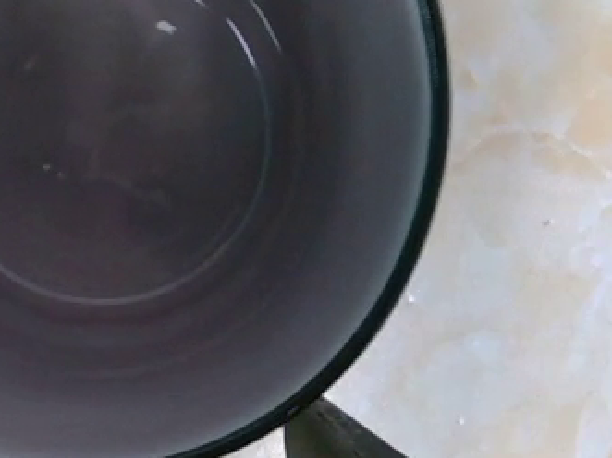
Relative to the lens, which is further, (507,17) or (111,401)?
(507,17)

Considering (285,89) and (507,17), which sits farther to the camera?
(507,17)

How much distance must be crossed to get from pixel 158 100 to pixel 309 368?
0.236ft

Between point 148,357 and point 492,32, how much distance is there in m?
0.112

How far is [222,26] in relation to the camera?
0.152m

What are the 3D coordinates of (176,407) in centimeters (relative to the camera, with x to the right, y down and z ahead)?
(-1.8, 2.5, 11.1)

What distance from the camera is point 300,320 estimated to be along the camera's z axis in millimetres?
115

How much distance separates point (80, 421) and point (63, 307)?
0.130 ft

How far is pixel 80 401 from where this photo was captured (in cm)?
11.5

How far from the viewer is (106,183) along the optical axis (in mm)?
153

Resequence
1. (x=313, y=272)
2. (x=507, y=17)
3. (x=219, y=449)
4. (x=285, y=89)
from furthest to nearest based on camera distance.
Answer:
1. (x=507, y=17)
2. (x=285, y=89)
3. (x=313, y=272)
4. (x=219, y=449)

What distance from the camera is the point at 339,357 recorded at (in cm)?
10.3

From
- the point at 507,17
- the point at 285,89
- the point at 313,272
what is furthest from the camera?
the point at 507,17

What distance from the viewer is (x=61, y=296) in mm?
146

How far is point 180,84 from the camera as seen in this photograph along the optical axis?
0.506 ft

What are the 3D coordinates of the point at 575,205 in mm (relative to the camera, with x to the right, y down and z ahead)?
(61, -5, 200)

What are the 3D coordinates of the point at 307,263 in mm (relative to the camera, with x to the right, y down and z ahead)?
(0, 5, 125)

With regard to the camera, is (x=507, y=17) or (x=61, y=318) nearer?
(x=61, y=318)

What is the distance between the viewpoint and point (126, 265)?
15.3 centimetres

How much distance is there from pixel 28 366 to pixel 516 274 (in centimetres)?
12.1

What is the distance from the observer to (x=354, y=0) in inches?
4.66

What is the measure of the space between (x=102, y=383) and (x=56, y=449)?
21 millimetres

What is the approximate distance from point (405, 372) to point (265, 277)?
0.073m
